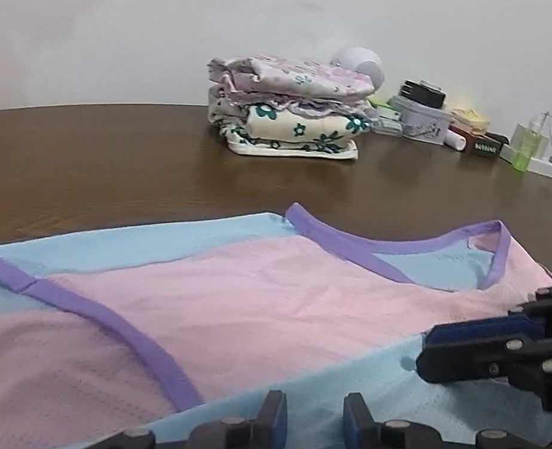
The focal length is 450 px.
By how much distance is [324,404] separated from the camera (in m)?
0.166

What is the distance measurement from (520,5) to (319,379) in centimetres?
97.0

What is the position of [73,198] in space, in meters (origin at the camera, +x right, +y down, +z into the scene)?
(-0.148, -0.023, 0.300)

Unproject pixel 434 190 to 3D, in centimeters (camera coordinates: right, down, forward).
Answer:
(18.2, -4.3, 49.2)

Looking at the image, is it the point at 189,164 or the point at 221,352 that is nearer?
the point at 221,352

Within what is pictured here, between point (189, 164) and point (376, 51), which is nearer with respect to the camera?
point (189, 164)

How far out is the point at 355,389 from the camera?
0.585ft

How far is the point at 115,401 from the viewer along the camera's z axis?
15.4 centimetres

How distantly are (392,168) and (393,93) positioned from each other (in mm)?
310

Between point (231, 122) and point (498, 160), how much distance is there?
0.600 metres

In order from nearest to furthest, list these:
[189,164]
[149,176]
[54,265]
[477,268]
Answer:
[54,265] → [477,268] → [149,176] → [189,164]

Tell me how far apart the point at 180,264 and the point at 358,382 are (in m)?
0.118

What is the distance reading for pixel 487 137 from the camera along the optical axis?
33.20 inches

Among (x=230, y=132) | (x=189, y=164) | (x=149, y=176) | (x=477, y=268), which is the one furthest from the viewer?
(x=230, y=132)

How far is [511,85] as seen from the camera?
0.886 metres

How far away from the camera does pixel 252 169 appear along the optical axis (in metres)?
0.417

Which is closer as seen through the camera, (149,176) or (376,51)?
(149,176)

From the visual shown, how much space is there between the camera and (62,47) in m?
0.515

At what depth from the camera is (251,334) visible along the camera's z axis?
20.3 cm

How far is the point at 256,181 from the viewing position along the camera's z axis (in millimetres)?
390

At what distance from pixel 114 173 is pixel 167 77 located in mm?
304

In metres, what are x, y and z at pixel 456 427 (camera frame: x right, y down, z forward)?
(0.081, 0.089, 0.172)

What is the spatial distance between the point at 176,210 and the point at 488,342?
222 millimetres
